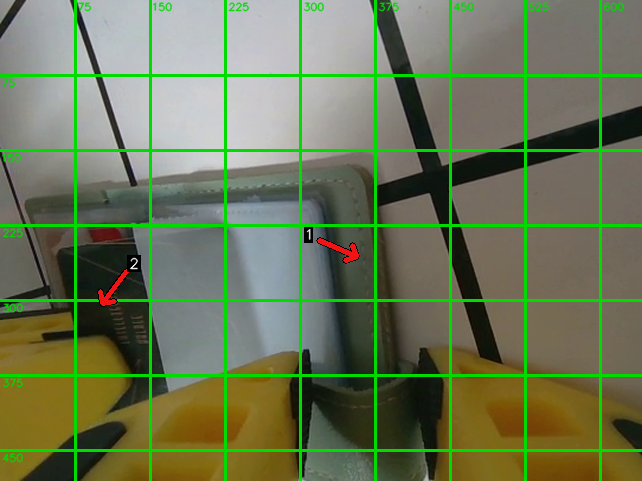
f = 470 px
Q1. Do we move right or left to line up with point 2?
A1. left

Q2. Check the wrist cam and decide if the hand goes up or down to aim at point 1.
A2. up

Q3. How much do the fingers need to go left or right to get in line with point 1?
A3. left: 0.2 cm

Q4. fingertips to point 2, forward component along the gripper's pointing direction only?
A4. 3.2 cm

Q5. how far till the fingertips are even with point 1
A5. 1.1 cm

